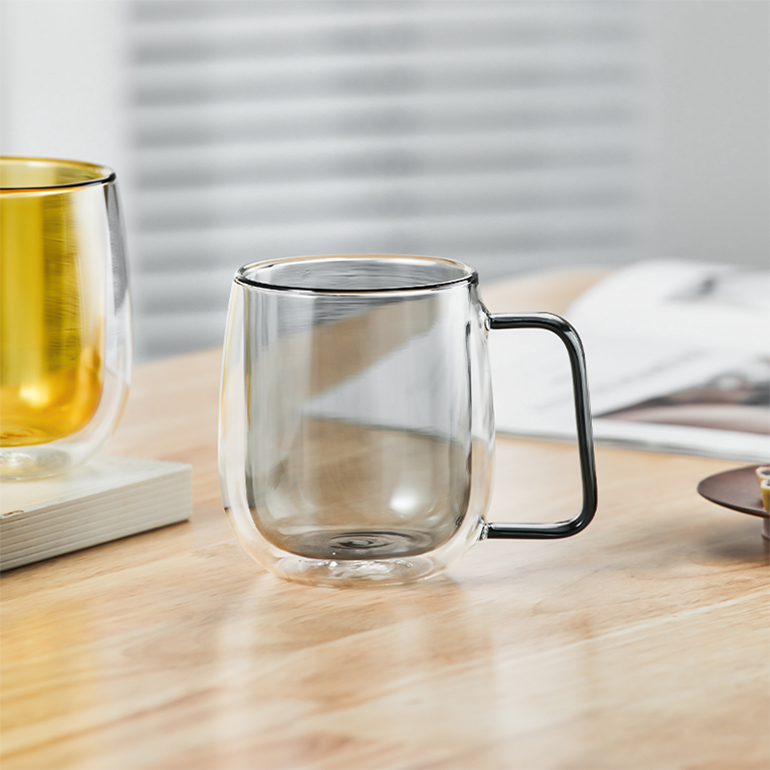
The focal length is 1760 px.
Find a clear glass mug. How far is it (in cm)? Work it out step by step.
Location: (370, 419)
Opposite edges: (315, 257), (422, 577)
Span in pixels = sqrt((422 - 315)**2 + (577 - 257)**2) = 337 px
Physical span ~ 10.7 cm
Distance from the camera = focal length * physical span / span in pixels = 1760 * 10.7 / 337 = 55.9 cm
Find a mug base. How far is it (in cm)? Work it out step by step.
Location: (355, 571)
Opposite edges: (272, 571), (442, 571)
Span in pixels = 442 - 272 = 170 px
Physical span ~ 5.6 cm
Distance from the camera = focal length * physical span / span in pixels = 1760 * 5.6 / 170 = 58.0 cm
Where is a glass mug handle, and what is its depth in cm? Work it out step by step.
Location: (578, 417)
Opposite edges: (551, 313), (561, 536)
Span in pixels = sqrt((561 - 551)**2 + (536 - 313)**2) = 223 px
Physical span ~ 7.3 cm
Distance from the camera = focal length * physical span / span in pixels = 1760 * 7.3 / 223 = 57.6 cm
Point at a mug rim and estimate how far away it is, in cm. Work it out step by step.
Location: (386, 290)
Opposite edges: (236, 276), (476, 274)
Span in pixels = sqrt((476 - 236)**2 + (276 - 274)**2) = 240 px
Physical span ~ 7.7 cm
Distance from the camera = focal length * physical span / span in pixels = 1760 * 7.7 / 240 = 56.5 cm
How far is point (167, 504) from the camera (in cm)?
64.4
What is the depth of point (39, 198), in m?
0.614
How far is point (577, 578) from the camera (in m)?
0.587
